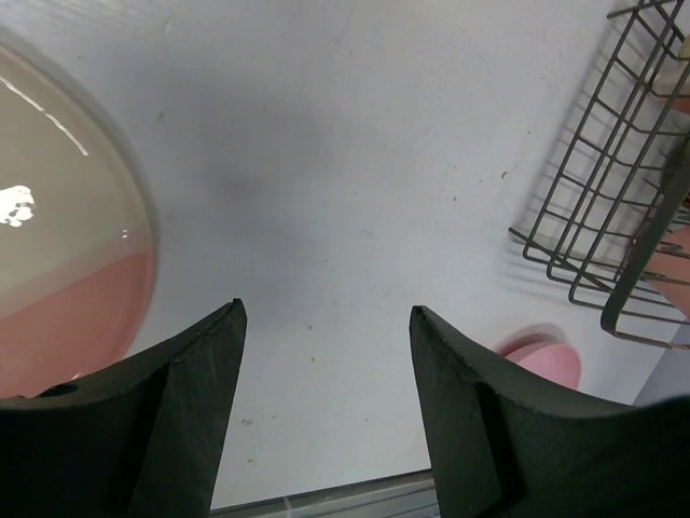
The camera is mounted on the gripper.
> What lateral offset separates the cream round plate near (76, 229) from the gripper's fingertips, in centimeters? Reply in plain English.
I need to move sideways to line up with the cream round plate near (76, 229), and the move is 12.2 cm left.
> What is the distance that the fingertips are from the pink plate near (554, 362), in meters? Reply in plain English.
The distance separating the pink plate near (554, 362) from the fingertips is 0.420 m.
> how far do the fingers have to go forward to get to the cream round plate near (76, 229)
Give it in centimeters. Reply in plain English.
Counting only the direction the gripper points, the cream round plate near (76, 229) is ahead of the jaw tips by 5.5 cm.
